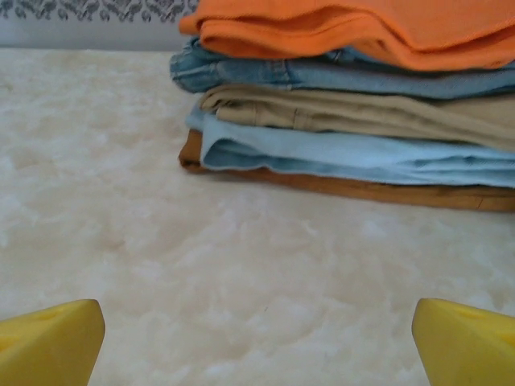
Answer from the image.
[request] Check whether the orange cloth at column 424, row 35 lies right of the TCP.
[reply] yes
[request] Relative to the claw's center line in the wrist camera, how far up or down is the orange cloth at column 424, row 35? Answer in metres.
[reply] In the gripper's frame, the orange cloth at column 424, row 35 sits relative to its pointing line, up or down, at 0.078 metres up.
